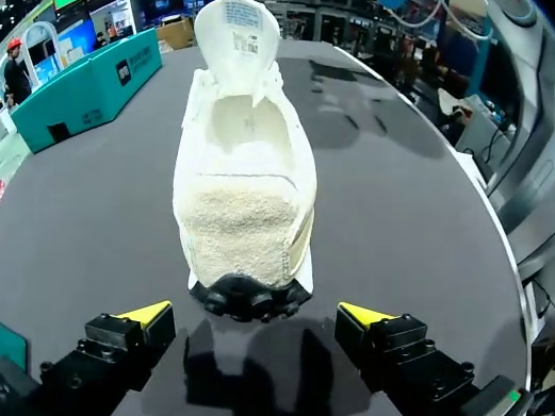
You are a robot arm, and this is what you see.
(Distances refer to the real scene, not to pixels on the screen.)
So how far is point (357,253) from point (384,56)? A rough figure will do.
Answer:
2833 mm
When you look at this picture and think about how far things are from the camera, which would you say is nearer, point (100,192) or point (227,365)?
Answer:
point (227,365)
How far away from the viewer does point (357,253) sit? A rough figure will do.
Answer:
184 mm
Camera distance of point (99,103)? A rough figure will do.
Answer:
288 mm
